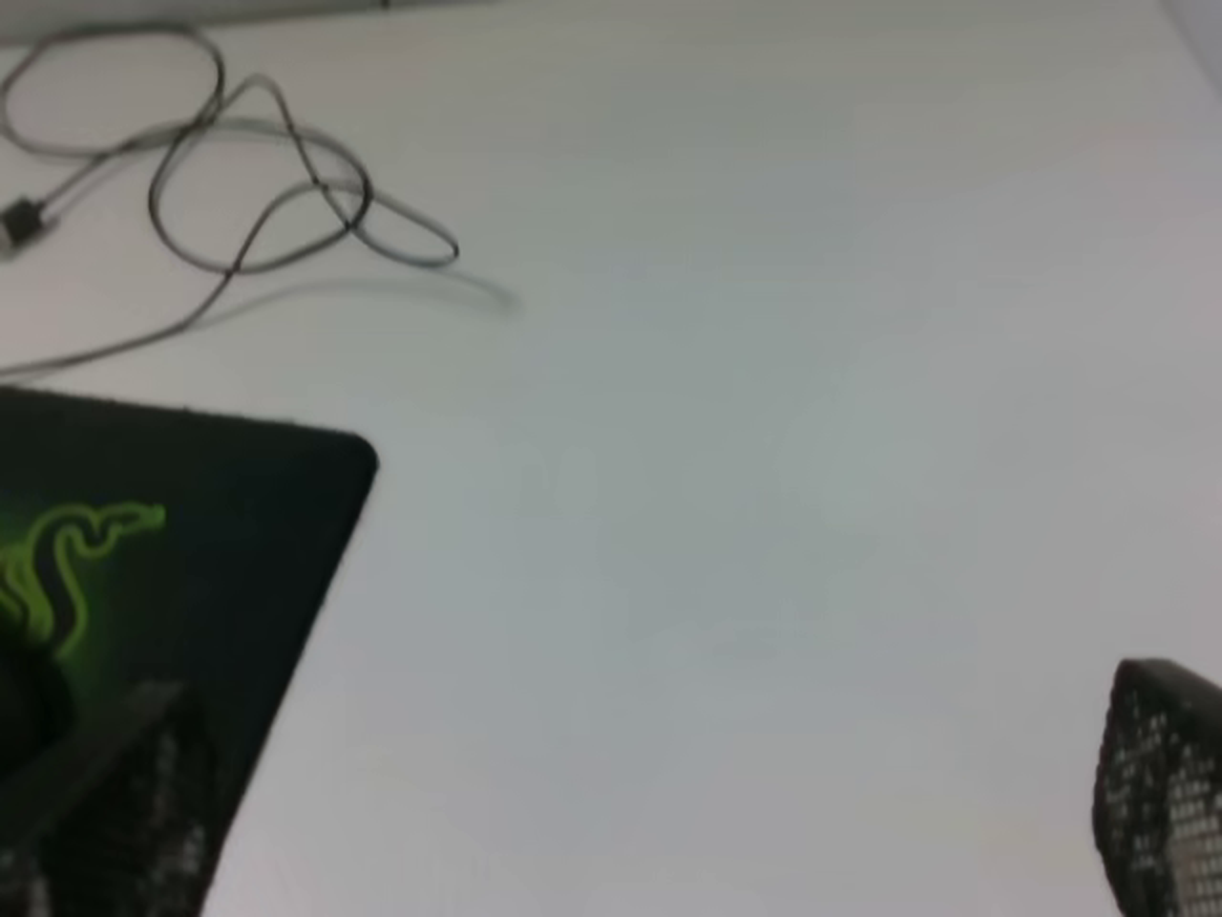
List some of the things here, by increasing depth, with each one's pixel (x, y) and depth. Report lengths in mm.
- black mouse pad: [203, 553]; 436 mm
- black USB cable: [256, 104]; 598 mm

